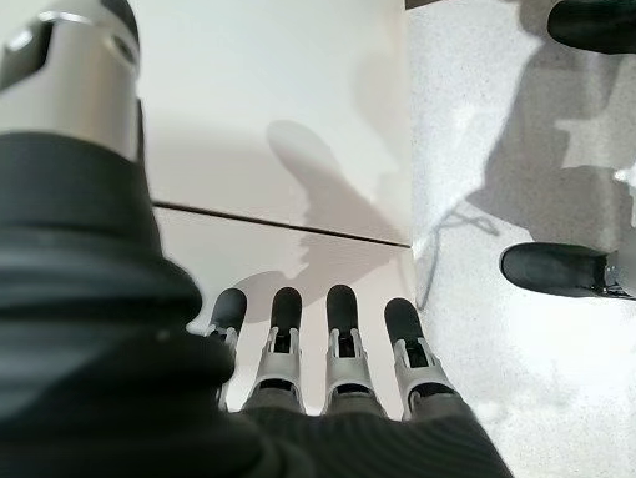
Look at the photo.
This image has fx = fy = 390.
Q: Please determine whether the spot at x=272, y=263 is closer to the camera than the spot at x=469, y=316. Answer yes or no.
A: yes
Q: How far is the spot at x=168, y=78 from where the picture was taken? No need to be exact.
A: 143 millimetres
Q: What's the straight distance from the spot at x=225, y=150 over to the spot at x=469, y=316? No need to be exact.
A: 511 millimetres
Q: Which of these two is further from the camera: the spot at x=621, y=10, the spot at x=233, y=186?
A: the spot at x=621, y=10
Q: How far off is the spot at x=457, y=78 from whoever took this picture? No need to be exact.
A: 615 millimetres
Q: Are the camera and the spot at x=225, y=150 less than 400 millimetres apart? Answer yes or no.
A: yes
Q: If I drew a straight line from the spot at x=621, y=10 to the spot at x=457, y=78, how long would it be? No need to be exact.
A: 199 millimetres
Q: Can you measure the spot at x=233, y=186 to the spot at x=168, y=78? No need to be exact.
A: 53 millimetres
